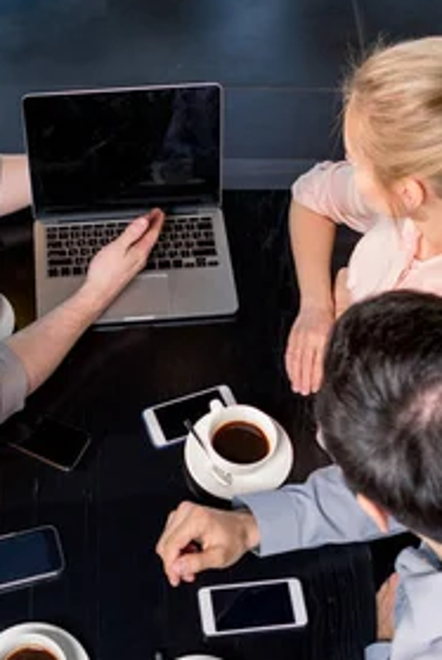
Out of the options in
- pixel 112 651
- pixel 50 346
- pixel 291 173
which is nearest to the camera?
pixel 112 651

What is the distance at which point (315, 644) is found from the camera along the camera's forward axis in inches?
56.1

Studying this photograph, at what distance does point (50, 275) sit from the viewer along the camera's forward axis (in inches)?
72.8

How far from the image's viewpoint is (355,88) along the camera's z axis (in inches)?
67.0

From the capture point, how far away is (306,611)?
4.76 ft

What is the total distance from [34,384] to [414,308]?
0.71m

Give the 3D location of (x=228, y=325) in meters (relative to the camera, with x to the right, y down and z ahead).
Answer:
(0.01, -0.01, 1.81)

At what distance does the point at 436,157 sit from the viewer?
5.30ft

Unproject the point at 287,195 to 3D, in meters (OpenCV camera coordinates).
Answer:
(0.12, -0.25, 2.01)

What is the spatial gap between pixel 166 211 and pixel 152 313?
22cm

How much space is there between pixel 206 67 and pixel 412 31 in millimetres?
729

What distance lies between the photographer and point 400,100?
1628mm

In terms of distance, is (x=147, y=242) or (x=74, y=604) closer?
(x=74, y=604)

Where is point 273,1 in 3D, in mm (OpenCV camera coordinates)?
(176, -1138, 3760)

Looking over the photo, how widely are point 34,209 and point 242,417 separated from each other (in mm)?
570

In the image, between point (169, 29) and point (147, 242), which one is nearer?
point (147, 242)

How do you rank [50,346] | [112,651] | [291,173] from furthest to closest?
1. [291,173]
2. [50,346]
3. [112,651]

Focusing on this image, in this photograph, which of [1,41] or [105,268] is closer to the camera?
[105,268]

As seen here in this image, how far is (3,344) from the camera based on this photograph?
1.66 m

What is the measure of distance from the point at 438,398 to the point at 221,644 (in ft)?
1.74

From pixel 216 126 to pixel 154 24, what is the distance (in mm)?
1989

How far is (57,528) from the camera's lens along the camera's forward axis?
1521mm

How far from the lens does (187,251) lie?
73.6 inches
